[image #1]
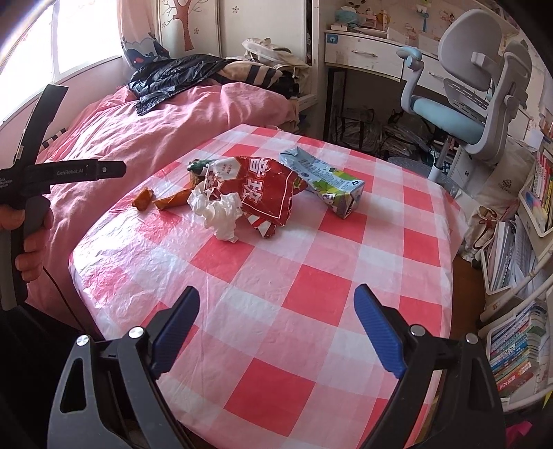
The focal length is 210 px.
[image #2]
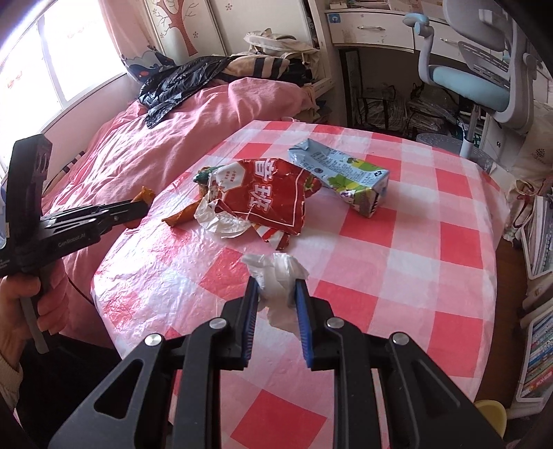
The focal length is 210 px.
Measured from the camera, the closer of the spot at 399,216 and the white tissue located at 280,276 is the white tissue located at 280,276.
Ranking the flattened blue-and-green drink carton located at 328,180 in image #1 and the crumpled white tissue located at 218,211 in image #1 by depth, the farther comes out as the flattened blue-and-green drink carton.
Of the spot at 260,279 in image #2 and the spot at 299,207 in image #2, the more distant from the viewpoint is the spot at 299,207 in image #2.
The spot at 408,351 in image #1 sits 6.0 centimetres from the camera.
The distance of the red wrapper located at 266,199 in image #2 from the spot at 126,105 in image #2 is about 153.6 centimetres.
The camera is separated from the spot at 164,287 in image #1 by 20.4 centimetres.
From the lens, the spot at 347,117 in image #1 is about 123.0 centimetres away.
